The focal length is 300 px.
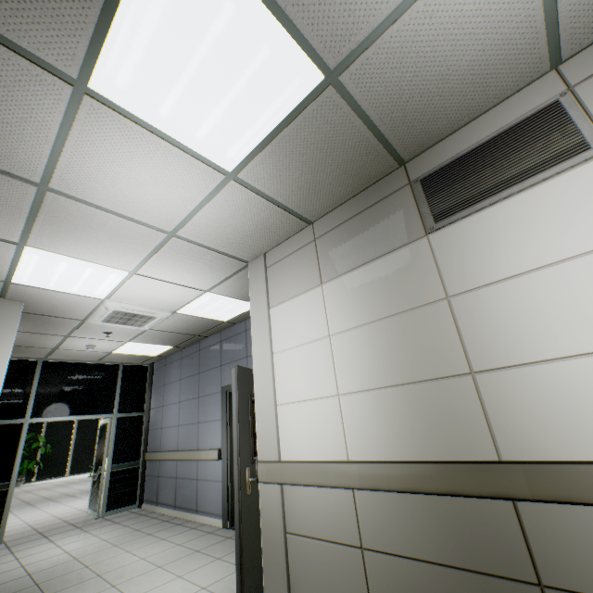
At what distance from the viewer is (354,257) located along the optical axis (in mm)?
2602

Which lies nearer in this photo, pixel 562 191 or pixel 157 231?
pixel 562 191

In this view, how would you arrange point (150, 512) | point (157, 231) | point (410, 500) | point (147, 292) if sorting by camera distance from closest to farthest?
point (410, 500) → point (157, 231) → point (147, 292) → point (150, 512)

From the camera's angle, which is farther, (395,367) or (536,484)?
(395,367)

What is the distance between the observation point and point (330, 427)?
2.40 meters

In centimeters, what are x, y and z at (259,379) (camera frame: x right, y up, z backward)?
(-38, -85, -305)

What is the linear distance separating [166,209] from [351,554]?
3042mm

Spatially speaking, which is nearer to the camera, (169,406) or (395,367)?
(395,367)

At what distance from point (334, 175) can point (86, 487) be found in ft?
46.0

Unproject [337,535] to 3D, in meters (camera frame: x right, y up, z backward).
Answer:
(0.30, -1.74, -2.17)

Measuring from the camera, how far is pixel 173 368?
7133 mm

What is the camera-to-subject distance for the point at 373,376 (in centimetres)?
224

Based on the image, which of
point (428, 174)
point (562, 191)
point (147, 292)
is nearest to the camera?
point (562, 191)

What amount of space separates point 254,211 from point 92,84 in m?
1.40

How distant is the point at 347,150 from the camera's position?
2242 mm

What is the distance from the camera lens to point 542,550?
1444 millimetres

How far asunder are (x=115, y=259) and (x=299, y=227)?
206 cm

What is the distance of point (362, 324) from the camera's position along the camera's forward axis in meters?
2.40

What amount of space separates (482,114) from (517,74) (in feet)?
0.89

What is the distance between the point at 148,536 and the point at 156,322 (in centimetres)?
341

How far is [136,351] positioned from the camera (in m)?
6.81

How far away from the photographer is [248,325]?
5.47 m

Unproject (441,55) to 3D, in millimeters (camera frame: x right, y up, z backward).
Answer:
(830, 1381, -1696)
